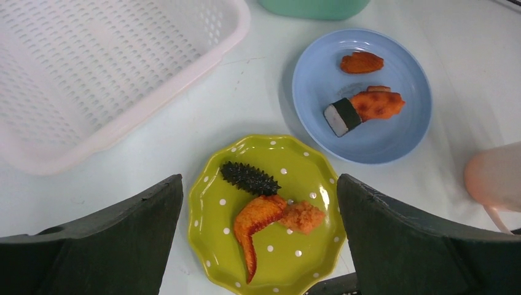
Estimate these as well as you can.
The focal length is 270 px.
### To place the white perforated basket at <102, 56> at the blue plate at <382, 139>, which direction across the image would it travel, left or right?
Right.

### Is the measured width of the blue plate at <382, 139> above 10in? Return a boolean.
False

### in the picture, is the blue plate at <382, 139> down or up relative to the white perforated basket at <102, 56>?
Down.

